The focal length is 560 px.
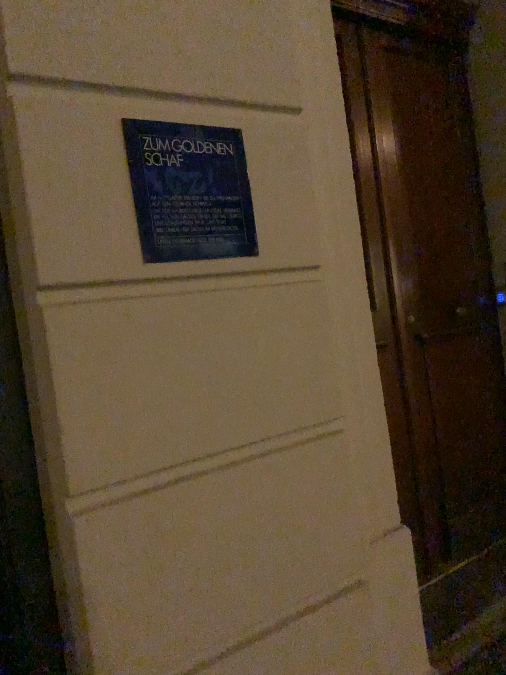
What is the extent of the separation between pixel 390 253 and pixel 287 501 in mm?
1447

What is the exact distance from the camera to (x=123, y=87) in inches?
43.1

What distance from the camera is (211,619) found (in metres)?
1.13

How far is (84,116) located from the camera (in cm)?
105

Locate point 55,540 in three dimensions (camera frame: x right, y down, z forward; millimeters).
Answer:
(-382, 409, 1087)

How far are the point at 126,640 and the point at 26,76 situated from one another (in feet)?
3.41

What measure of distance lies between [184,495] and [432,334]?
1734 mm

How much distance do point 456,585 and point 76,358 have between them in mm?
1962

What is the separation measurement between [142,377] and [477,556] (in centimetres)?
200

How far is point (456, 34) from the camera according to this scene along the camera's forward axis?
2.65 metres

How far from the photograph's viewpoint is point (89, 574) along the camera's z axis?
3.28ft

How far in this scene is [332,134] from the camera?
4.84 ft

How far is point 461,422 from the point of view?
2582 mm

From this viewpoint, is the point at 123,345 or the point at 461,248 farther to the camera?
the point at 461,248

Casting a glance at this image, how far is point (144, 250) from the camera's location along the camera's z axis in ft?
3.61

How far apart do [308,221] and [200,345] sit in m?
0.43

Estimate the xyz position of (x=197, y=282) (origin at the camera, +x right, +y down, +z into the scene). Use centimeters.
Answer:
(-11, -10, 117)

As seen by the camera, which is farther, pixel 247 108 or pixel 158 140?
pixel 247 108

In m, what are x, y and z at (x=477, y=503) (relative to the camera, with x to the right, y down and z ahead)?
(1.04, 0.80, 2.58)

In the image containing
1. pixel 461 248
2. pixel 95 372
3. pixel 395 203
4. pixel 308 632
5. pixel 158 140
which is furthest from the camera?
pixel 461 248

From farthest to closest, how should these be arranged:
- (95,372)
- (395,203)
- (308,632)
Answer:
(395,203)
(308,632)
(95,372)

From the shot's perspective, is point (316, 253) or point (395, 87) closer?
point (316, 253)

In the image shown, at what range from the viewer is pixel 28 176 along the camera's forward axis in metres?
0.99
